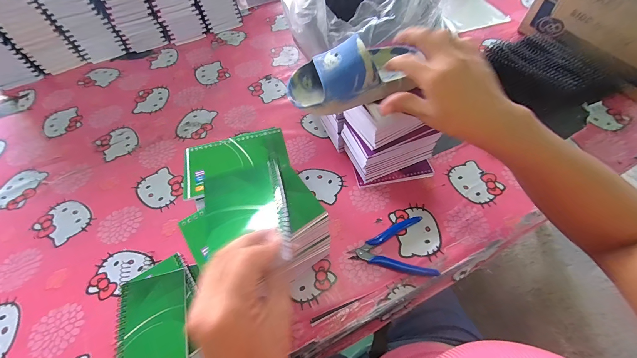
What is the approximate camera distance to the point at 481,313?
44.27 inches

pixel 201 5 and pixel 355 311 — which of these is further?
pixel 201 5

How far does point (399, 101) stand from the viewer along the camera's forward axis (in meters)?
0.289

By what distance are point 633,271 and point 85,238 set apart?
2.252 feet

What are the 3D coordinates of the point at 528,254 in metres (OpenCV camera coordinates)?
(0.950, 0.342, 1.236)

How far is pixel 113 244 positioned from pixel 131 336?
0.155 meters

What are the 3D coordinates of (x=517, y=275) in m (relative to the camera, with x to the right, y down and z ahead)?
(0.854, 0.414, 1.173)

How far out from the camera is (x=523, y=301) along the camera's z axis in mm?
1120

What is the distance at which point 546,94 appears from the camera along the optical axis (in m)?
0.490

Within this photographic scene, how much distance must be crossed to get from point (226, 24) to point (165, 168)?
45.8cm

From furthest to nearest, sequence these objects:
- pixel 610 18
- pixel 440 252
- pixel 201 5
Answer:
pixel 201 5
pixel 610 18
pixel 440 252

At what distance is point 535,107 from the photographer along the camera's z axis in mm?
521

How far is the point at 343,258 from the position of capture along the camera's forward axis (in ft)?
1.322

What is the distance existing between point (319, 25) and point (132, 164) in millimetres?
433

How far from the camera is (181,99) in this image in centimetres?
59.6

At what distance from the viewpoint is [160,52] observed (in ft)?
2.268

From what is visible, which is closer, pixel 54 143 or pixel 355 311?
pixel 355 311

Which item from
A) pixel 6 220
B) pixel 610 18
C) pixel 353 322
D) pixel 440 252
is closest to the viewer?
pixel 353 322

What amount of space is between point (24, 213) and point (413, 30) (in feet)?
2.157

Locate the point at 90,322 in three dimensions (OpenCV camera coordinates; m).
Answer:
(-0.311, 0.196, 0.373)

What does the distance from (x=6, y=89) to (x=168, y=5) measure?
421mm

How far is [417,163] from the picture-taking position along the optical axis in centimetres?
48.0
